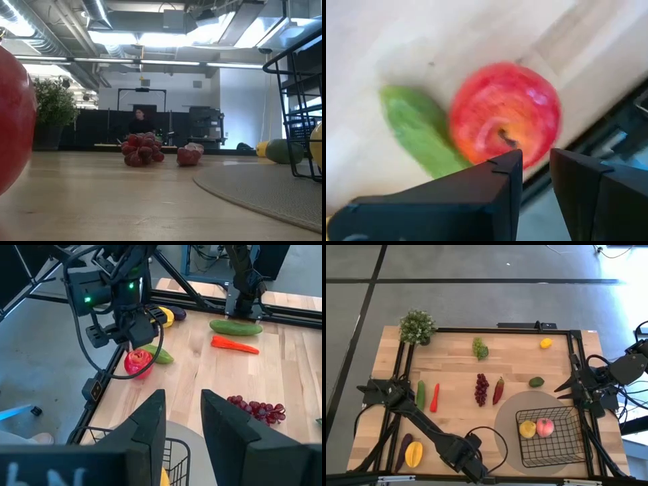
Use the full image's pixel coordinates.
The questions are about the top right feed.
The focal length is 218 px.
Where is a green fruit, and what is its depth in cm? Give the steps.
Location: (418, 136)
Endpoints: (398, 141), (446, 116)
Apparent span = sqrt((446 - 398)**2 + (141 - 116)**2) = 54 px
Physical span ~ 4.6 cm
Distance from the camera = focal length * physical span / apparent span = 218 * 4.6 / 54 = 18.6 cm
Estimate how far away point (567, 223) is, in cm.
7.6
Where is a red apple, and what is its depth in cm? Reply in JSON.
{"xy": [506, 114], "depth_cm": 15.2}
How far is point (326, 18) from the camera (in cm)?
16.9
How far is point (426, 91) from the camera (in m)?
0.200
